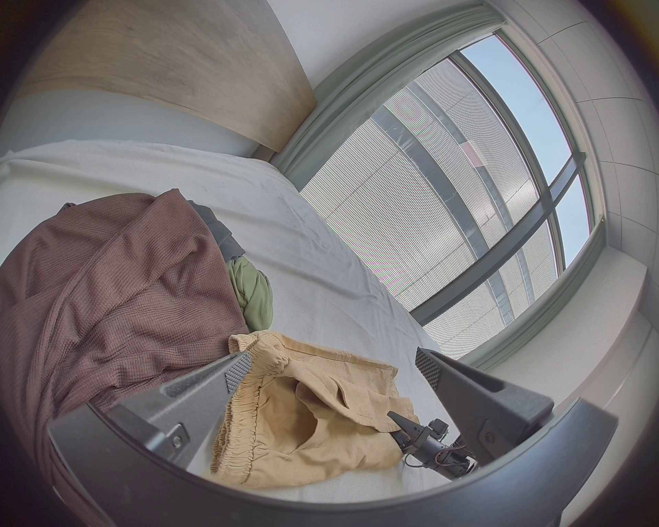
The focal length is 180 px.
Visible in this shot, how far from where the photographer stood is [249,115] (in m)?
0.544

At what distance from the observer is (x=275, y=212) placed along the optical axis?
573mm

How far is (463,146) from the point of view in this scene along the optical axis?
0.913m

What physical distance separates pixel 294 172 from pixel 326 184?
22.2 cm

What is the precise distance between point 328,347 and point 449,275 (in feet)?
4.299

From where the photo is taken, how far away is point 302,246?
57.3 centimetres

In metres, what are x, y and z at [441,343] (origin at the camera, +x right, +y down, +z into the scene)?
(1.025, 0.727, 1.390)

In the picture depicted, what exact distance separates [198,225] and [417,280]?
1.386 metres

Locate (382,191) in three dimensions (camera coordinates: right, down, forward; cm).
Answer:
(34.3, -47.3, 108.7)

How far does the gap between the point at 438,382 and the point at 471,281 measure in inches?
59.86

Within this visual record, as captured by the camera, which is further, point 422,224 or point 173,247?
point 422,224

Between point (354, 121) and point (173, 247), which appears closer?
point (173, 247)

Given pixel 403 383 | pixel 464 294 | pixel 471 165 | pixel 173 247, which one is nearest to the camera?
pixel 173 247

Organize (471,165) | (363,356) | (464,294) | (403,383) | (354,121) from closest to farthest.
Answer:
(363,356), (403,383), (354,121), (471,165), (464,294)

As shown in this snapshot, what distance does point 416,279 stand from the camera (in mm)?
1281

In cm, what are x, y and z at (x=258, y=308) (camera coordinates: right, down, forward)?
(-10.2, 6.4, 24.3)

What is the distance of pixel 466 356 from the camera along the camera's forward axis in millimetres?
1324

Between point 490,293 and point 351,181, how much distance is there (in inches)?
57.08

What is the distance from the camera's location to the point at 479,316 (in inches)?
49.42

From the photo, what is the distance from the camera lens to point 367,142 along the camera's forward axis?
99.3 centimetres

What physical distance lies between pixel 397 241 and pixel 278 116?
1039 mm

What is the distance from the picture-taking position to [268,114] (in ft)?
2.052

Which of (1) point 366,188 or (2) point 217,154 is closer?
(2) point 217,154
